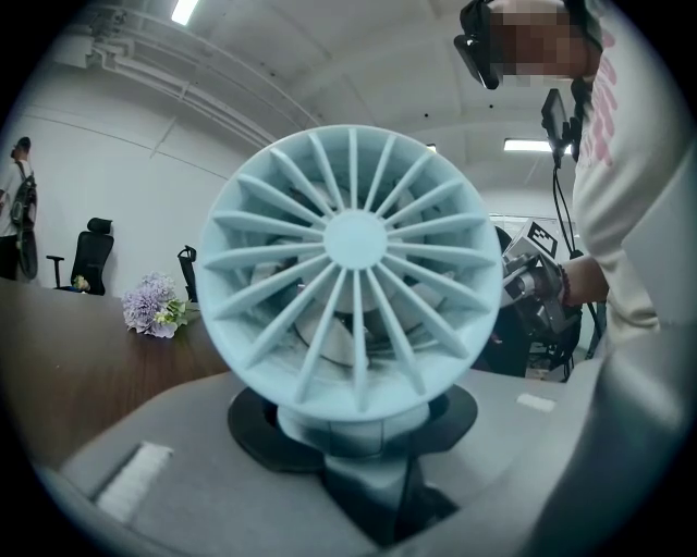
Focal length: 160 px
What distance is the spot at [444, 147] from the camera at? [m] I'd estimate 2.347 m.
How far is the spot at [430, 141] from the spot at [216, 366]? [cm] Somewhere around 370.6 cm.
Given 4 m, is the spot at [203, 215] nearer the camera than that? yes
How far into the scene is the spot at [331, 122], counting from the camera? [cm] The spot at [331, 122] sits about 239.8 cm away.
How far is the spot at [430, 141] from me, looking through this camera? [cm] The depth is 233.0 cm.
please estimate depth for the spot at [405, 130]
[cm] Somewhere near 228.8 cm.
